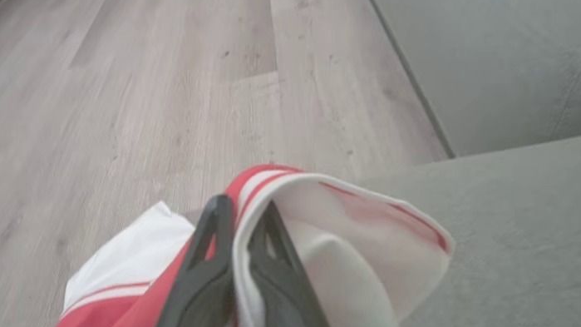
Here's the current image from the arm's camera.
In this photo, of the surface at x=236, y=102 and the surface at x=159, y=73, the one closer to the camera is the surface at x=236, y=102.
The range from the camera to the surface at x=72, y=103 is 1181 mm.
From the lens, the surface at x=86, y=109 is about 1140 mm away.
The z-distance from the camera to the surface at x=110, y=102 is 1139 mm.
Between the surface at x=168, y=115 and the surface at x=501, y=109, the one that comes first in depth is the surface at x=501, y=109.
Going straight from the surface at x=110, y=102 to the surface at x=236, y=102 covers 406 mm.
